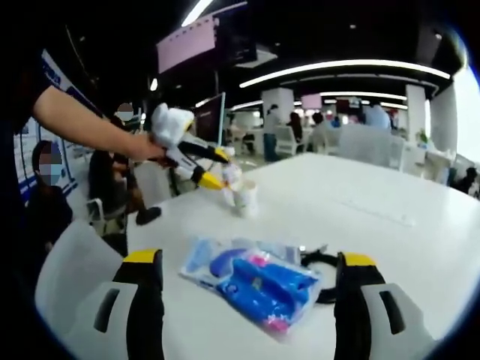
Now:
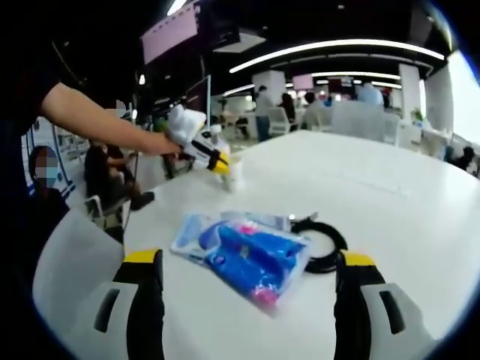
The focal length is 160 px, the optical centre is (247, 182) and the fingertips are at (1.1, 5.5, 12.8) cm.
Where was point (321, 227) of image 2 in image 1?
[330, 259]
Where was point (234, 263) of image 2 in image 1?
[246, 293]
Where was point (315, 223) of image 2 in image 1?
[324, 256]
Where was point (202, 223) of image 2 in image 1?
[212, 249]
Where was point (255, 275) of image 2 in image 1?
[267, 306]
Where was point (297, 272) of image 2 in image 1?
[309, 304]
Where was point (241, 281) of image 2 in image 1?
[253, 311]
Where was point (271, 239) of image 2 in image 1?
[283, 272]
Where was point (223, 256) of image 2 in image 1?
[236, 285]
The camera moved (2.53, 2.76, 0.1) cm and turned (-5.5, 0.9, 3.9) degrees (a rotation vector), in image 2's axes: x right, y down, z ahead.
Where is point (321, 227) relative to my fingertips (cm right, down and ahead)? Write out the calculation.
Match in image 1: (330, 259)
Lens distortion: too large to triangulate
Estimated depth ≈ 25.8 cm
Right of the camera ≈ 13.4 cm
Down from the camera ≈ 8.1 cm
From the fingertips = (right, down, depth) − fingertips = (13.4, 8.1, 25.8) − (1.1, 5.5, 12.8) = (12.3, 2.6, 13.0) cm
Between the fingers? no
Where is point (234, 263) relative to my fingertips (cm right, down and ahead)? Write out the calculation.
Match in image 1: (246, 293)
Lens distortion: too large to triangulate
Estimated depth ≈ 20.6 cm
Right of the camera ≈ -1.8 cm
Down from the camera ≈ 11.5 cm
From the fingertips = (right, down, depth) − fingertips = (-1.8, 11.5, 20.6) − (1.1, 5.5, 12.8) = (-2.9, 6.0, 7.8) cm
Between the fingers? no
